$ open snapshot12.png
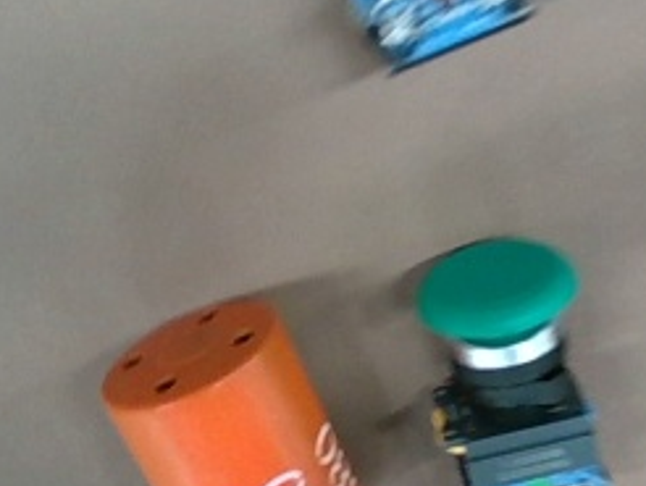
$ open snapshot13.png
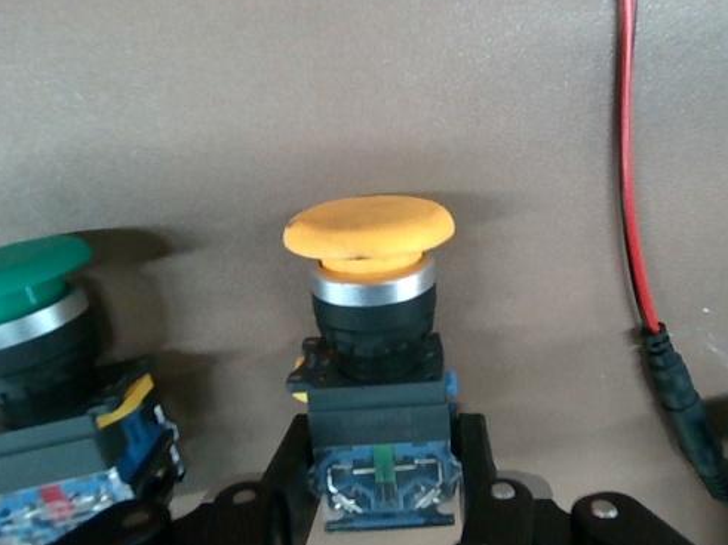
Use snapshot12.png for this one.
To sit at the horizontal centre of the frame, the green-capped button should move left.
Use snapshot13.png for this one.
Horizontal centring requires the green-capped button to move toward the right.
